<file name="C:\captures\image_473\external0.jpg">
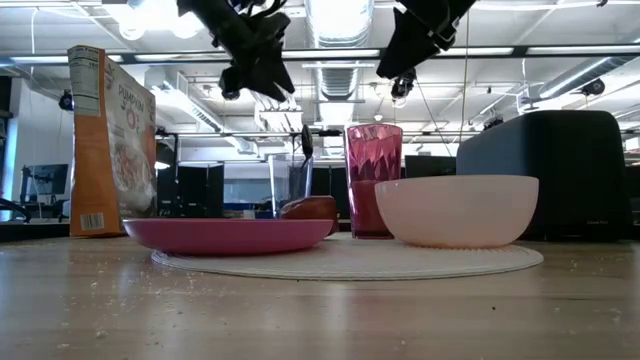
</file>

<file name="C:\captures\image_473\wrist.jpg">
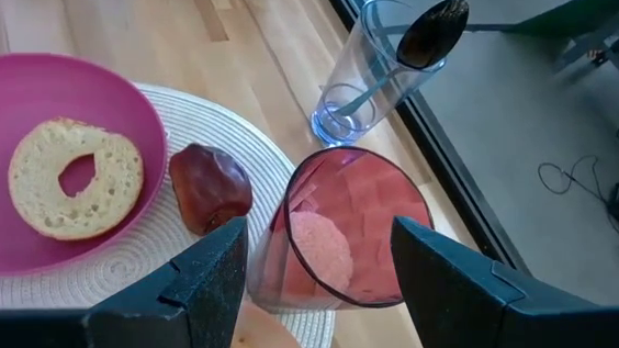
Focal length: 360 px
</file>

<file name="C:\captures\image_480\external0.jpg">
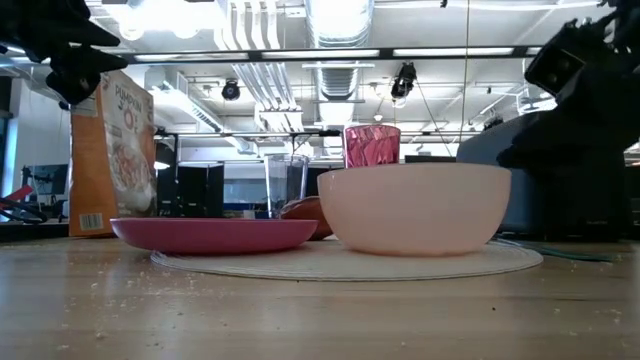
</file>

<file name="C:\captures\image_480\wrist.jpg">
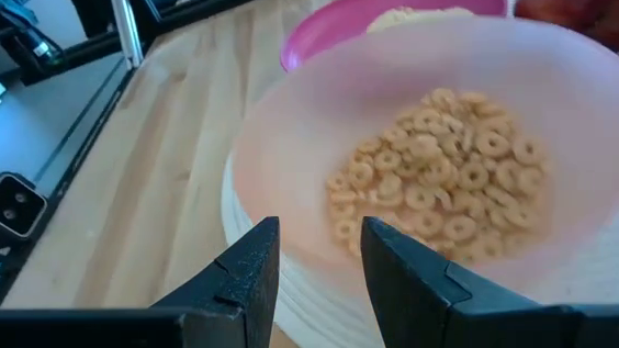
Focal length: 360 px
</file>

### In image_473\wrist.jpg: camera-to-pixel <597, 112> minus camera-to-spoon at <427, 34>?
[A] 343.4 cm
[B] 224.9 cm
[B]

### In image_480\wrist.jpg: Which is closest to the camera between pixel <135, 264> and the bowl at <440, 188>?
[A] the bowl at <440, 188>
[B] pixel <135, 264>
[A]

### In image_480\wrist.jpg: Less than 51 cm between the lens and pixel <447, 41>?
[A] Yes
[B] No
[A]

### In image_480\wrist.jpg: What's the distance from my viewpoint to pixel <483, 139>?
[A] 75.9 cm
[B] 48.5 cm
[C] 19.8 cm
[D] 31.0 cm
[C]

